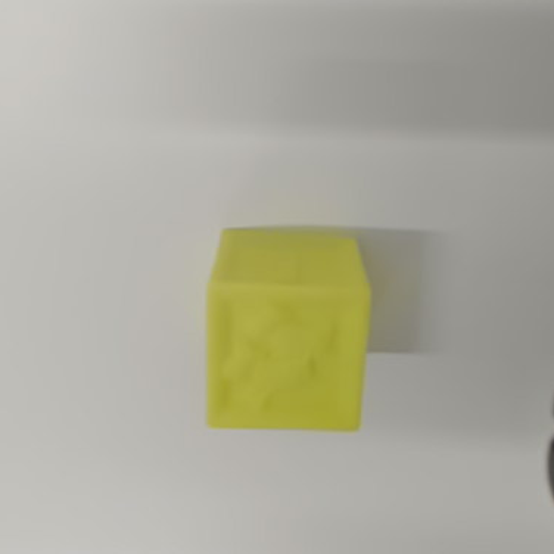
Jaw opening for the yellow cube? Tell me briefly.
Approximately 53 millimetres.
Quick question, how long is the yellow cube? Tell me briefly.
around 75 millimetres
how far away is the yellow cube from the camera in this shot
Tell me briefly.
About 248 millimetres from the camera.
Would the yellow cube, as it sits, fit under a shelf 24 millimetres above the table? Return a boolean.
False
